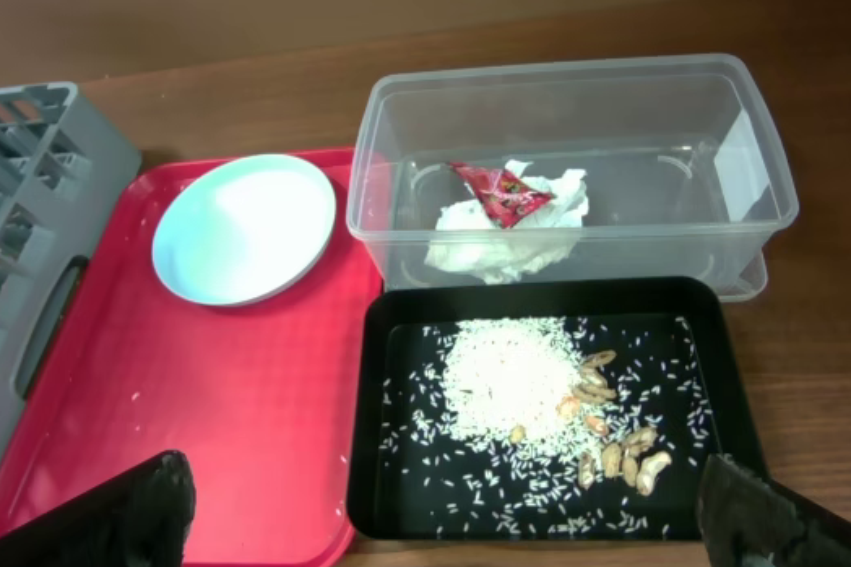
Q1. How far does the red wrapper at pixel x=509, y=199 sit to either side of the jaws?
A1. 5.2 centimetres to the right

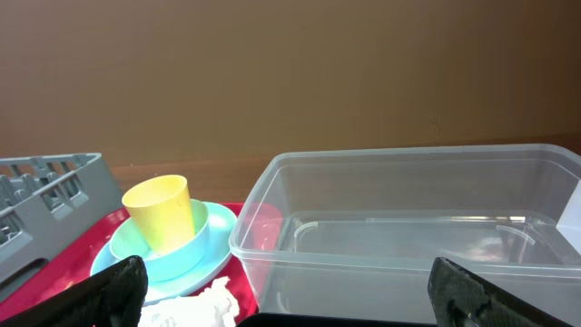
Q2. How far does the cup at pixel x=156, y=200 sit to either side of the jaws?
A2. 16.2 centimetres to the left

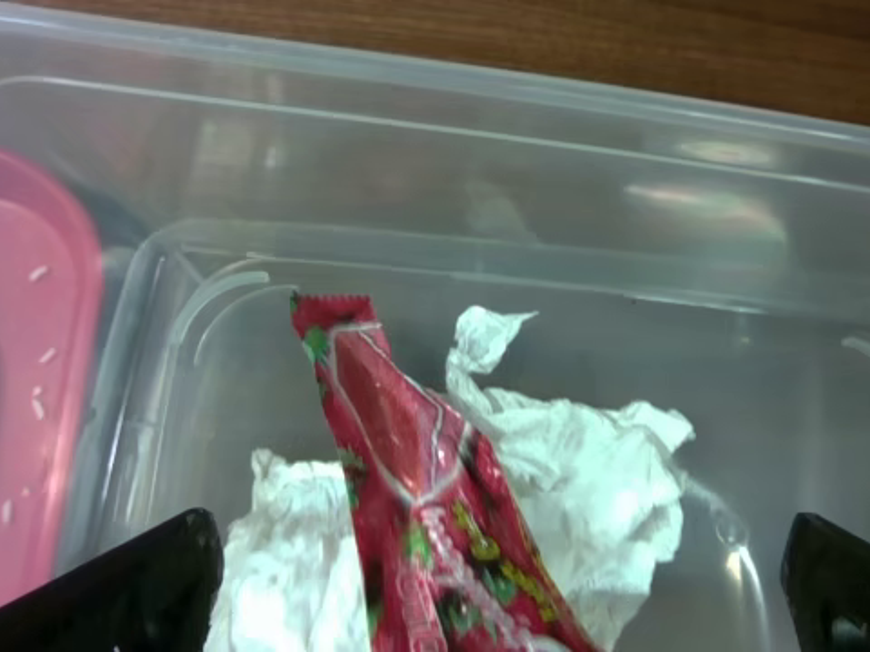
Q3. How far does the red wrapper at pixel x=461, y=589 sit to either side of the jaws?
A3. 1.0 centimetres to the left

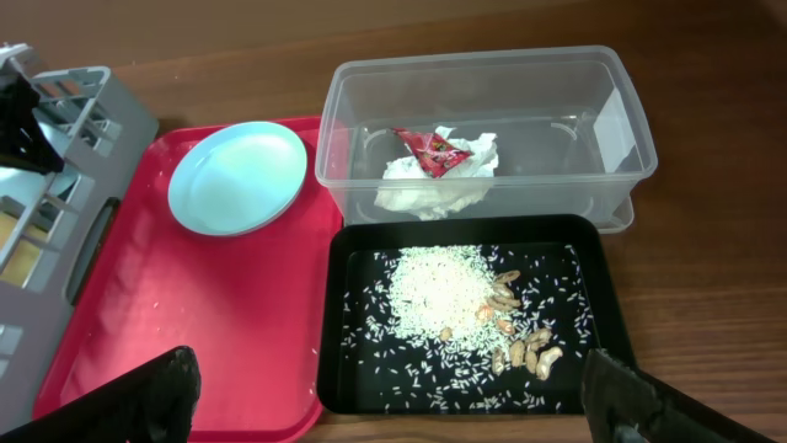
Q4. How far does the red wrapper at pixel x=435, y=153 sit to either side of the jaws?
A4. 4.9 centimetres to the right

